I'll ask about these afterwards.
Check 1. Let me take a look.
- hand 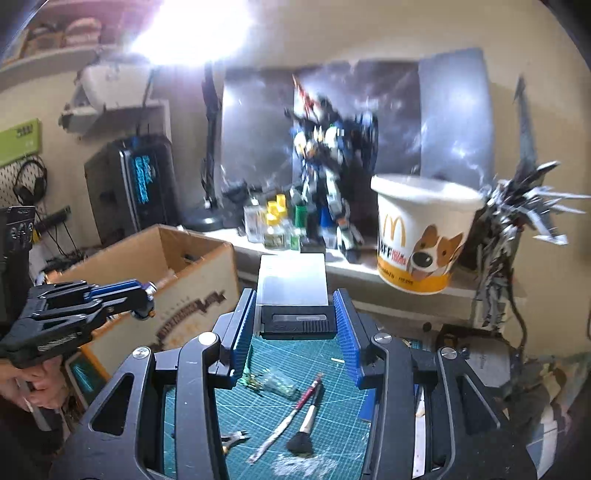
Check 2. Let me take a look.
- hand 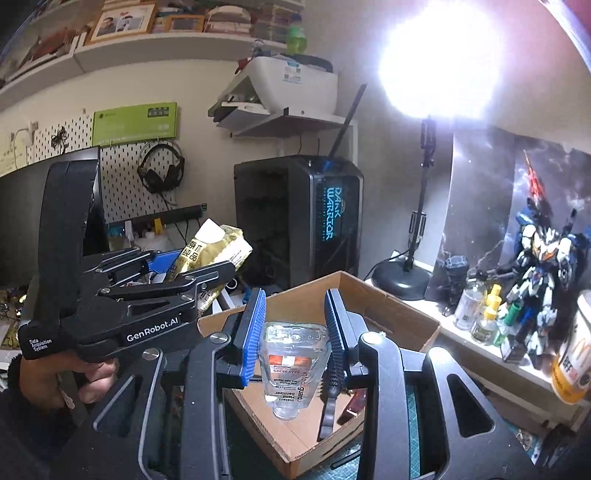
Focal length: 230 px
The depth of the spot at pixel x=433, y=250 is 50 cm.
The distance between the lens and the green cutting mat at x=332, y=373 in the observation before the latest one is 32 cm.
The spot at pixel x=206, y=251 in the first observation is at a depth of 48 cm.
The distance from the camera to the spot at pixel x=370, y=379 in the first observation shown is 7 cm.
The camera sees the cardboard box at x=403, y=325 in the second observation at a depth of 39 cm.
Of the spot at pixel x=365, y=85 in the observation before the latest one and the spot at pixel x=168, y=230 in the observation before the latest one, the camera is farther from the spot at pixel x=168, y=230 in the observation before the latest one.
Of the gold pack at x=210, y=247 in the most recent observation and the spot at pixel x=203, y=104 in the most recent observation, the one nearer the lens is the gold pack at x=210, y=247 in the most recent observation.
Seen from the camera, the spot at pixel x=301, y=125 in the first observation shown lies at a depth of 39 cm.
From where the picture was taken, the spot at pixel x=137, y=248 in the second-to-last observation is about 48 cm away.
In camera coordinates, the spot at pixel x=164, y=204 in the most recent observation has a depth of 84 cm.
